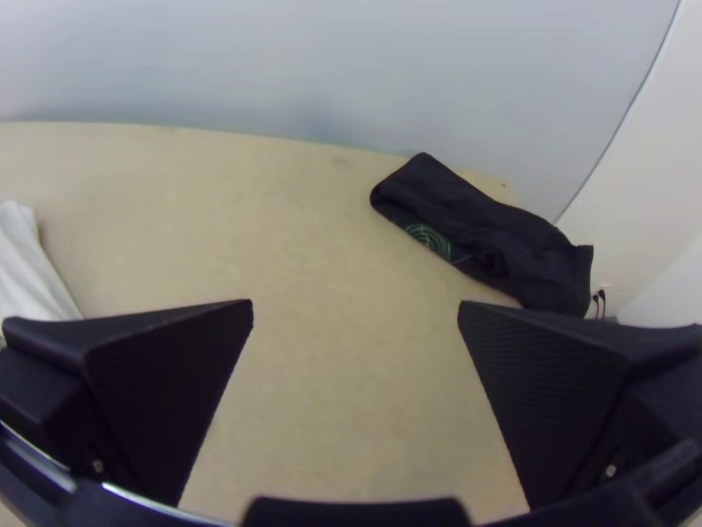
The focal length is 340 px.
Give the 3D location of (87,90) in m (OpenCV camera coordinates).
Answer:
(-0.526, -0.317, 0.437)

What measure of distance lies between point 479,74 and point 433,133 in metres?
0.140

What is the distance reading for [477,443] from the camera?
28.2 cm

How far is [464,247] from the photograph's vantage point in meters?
0.392

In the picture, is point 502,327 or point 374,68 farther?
point 374,68

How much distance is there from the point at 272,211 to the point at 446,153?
14.51 inches

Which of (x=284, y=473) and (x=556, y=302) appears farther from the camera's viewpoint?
(x=556, y=302)

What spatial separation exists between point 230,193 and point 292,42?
0.253 m

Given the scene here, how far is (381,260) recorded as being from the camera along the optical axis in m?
0.397

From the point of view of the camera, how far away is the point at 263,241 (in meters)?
0.382

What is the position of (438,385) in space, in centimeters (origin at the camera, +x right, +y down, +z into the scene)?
(8.6, 12.4, 31.6)

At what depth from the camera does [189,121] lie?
1.710 feet

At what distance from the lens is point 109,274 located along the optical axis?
12.20 inches

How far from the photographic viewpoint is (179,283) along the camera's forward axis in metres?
0.327

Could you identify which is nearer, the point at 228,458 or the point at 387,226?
the point at 228,458

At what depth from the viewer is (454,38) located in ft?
1.364

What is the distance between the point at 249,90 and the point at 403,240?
0.354 m

